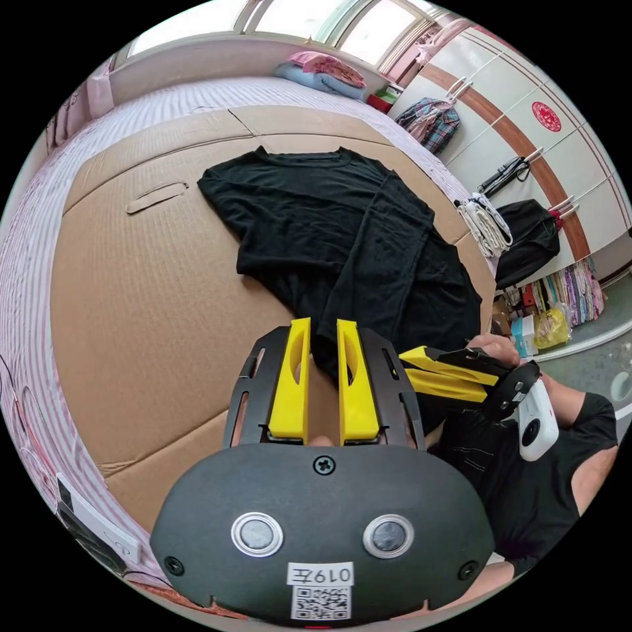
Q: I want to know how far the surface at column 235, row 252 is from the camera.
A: 31 centimeters.
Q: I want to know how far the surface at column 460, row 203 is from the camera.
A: 89 centimeters.
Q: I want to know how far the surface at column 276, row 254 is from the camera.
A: 31 centimeters.
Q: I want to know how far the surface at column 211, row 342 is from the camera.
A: 25 centimeters.
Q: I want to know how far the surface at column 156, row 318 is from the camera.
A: 23 centimeters.
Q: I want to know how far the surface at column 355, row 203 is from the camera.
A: 44 centimeters.
